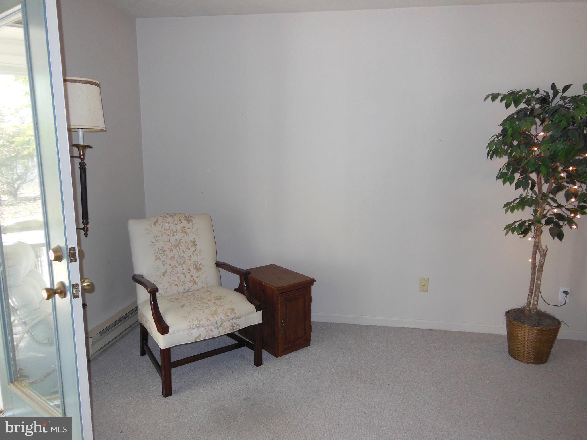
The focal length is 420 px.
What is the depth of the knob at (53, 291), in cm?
162.2
